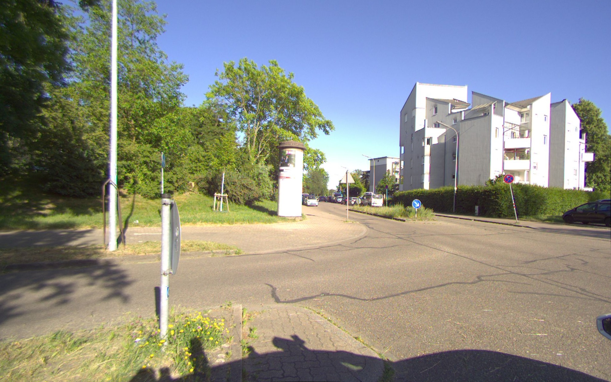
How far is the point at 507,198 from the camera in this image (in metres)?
25.7

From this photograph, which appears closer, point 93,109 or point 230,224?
point 230,224

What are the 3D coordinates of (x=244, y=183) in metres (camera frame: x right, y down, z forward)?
(-4.64, -0.67, 23.04)

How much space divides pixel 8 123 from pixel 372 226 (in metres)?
15.9

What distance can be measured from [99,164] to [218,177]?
7.55 meters

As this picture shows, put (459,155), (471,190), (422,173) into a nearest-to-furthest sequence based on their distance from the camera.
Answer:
(471,190), (459,155), (422,173)

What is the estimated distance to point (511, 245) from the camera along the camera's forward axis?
10073mm

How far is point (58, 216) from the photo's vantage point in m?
12.6

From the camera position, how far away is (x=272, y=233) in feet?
38.5

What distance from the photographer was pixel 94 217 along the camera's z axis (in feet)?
41.3

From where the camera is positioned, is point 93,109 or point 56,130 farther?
point 93,109

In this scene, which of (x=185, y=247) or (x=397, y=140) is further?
(x=397, y=140)

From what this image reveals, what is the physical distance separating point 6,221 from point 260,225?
28.7 feet

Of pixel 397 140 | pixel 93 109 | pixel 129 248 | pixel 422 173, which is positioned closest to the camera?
pixel 129 248

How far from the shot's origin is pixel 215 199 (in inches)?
858

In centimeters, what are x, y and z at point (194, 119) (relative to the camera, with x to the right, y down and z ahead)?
(-1661, -1034, 4600)

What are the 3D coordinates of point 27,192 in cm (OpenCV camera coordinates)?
(-1401, -6, 1566)

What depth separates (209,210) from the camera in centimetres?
1780

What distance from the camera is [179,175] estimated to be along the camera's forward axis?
21.3 metres

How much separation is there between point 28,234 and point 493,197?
29258 mm

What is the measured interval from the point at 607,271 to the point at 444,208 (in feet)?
92.1

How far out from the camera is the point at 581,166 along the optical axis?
204 ft

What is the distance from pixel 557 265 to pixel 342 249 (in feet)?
17.0
